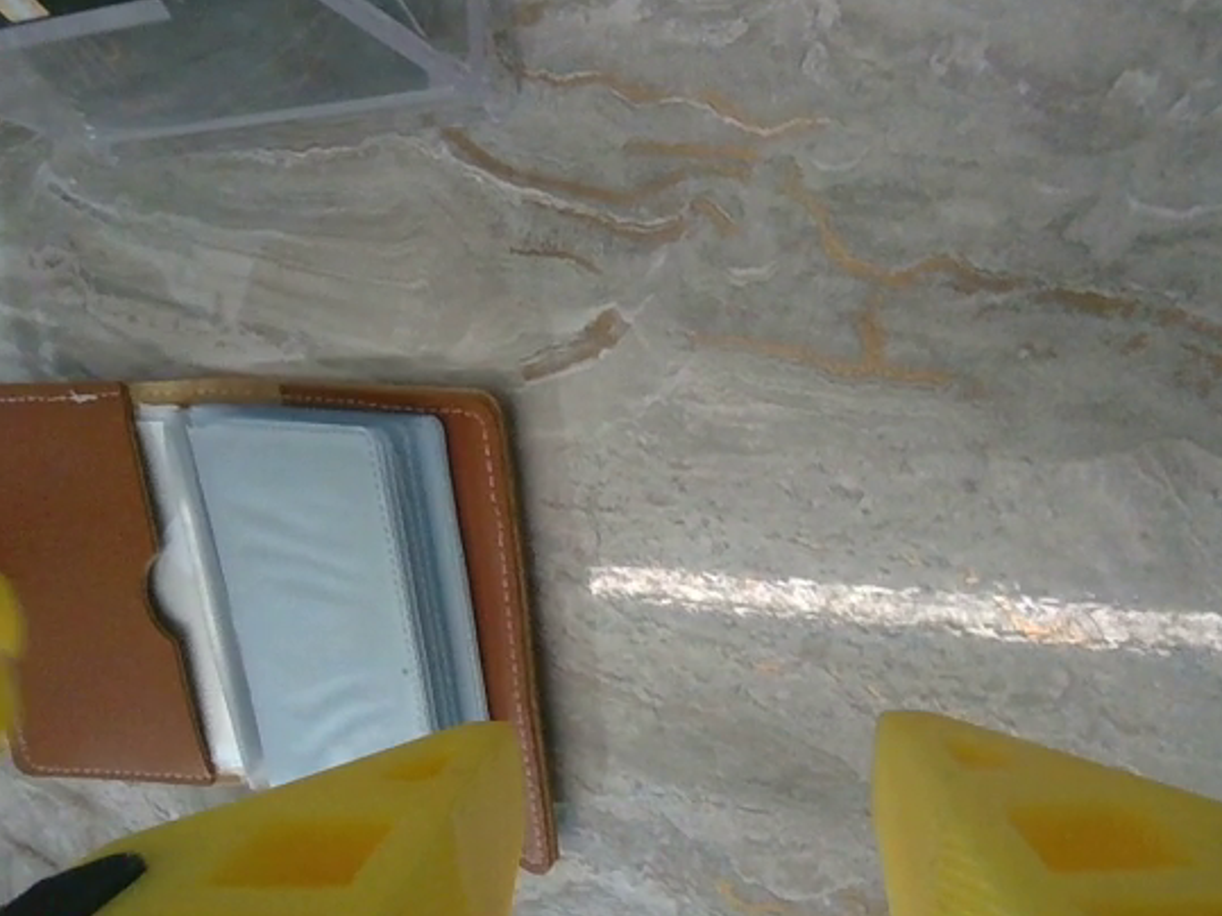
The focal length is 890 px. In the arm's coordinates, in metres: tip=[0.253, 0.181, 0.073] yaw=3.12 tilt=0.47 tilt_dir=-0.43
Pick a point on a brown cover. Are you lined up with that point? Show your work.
Brown cover: pixel (41, 529)
Where the gripper would land: (849, 549)
Offset right in the picture ~ -0.195 m
Offset up in the picture ~ -0.019 m, after correcting for the viewing angle (in raw pixels, the point is above the landing spot)
Picture right, in the arm's axes = (cos(yaw), sin(yaw)) = (cos(3.12), sin(3.12)) = (-1.000, 0.022)
Picture up, in the arm's axes = (-sin(yaw), cos(yaw)) = (-0.022, -1.000)
Move = offset right * picture right + offset up * picture up = -0.195 * (-1.000, 0.022) + (-0.019) * (-0.022, -1.000) = (0.195, 0.015) m
Target = tip + move = (0.253, 0.181) + (0.195, 0.015) = (0.448, 0.196) m
Distance to move = sqrt(0.195**2 + 0.015**2) = 0.196 m
Lined up (within 0.02 m)? 0.196 >= 0.02, so no
